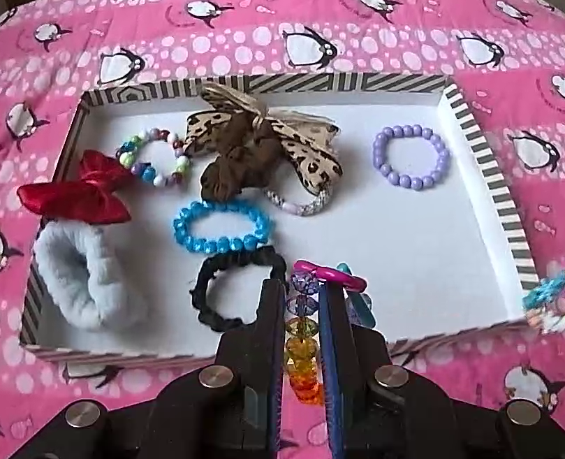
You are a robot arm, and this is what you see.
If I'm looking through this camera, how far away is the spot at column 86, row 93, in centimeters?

Roughly 33.6cm.

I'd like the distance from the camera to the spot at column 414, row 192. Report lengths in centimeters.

Roughly 32.5cm.

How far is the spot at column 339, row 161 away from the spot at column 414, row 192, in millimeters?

Roughly 65mm.

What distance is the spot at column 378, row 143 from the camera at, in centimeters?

Roughly 34.2cm.

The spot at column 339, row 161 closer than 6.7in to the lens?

No.

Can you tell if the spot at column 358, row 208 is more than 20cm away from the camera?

Yes.

